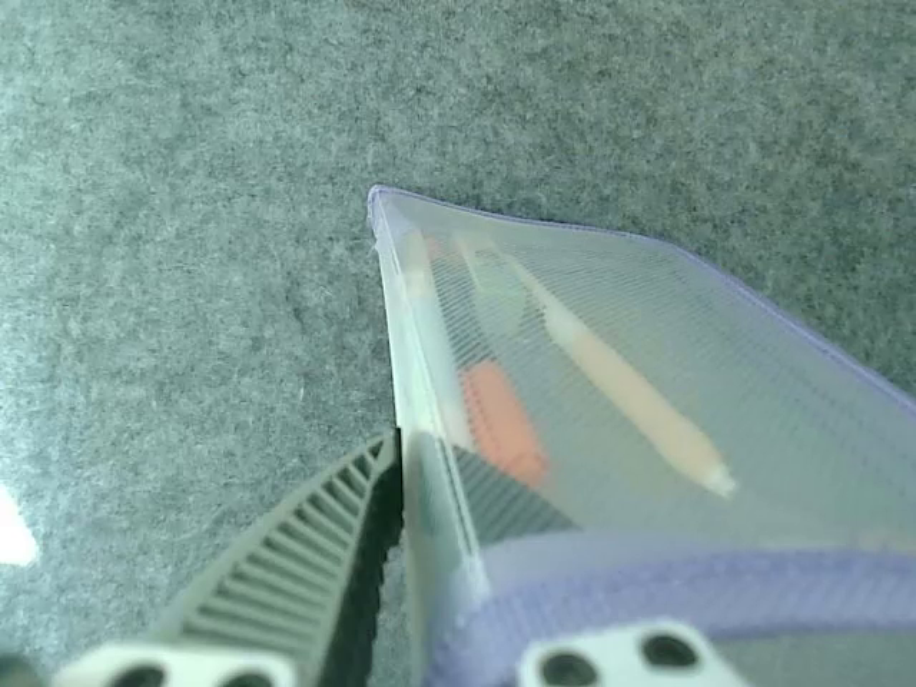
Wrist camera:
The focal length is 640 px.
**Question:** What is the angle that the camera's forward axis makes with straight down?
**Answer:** about 10 deg

